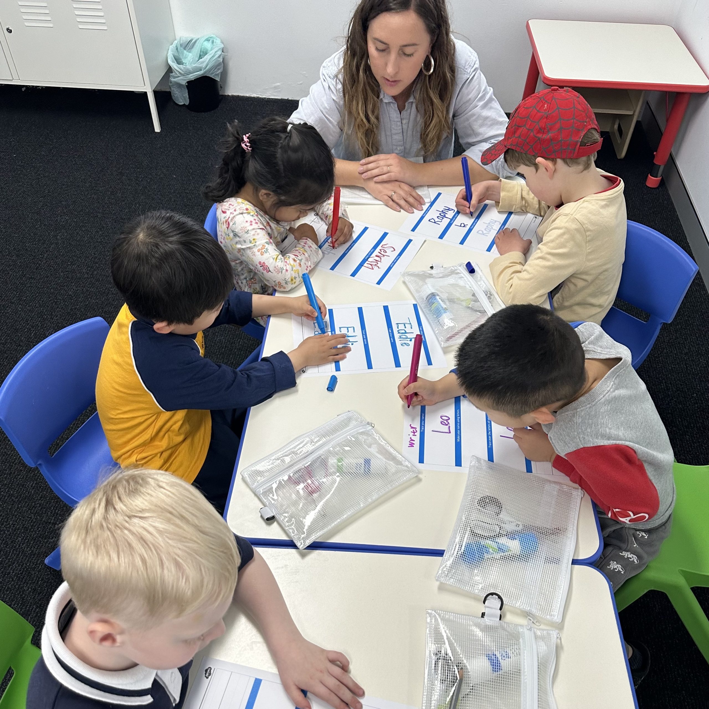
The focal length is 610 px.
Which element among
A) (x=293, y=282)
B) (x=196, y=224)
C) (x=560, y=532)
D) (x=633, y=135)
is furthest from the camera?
(x=633, y=135)

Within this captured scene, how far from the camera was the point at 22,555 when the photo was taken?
1.77m

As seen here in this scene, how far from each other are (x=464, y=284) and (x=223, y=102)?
9.36 ft

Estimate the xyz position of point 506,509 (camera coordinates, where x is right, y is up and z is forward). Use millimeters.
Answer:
(260, -266, 1043)

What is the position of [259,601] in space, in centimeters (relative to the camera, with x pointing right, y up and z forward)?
(-14, -37, 90)

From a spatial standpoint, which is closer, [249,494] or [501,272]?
[249,494]

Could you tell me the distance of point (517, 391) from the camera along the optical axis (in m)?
1.03

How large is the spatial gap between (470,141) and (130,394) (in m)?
1.36

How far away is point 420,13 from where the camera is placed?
1.64m

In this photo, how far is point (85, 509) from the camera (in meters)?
0.72

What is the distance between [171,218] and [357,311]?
1.51 feet

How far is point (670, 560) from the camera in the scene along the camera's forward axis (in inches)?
49.8

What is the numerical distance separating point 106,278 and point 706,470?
233cm

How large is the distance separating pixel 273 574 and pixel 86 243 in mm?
2314

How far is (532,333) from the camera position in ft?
3.40

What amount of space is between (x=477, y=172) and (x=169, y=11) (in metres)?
2.55

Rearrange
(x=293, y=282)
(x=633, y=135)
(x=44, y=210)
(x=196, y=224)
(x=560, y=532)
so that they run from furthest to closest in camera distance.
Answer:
(x=633, y=135), (x=44, y=210), (x=293, y=282), (x=196, y=224), (x=560, y=532)

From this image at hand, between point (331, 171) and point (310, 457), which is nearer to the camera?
point (310, 457)

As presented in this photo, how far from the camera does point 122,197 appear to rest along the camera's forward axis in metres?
3.04

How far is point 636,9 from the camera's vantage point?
3199 mm

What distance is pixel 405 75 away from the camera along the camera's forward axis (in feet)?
5.70

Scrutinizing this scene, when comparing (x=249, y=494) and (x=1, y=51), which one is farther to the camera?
(x=1, y=51)

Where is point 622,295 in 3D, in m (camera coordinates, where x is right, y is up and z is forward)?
(0.74, 0.16, 1.69)
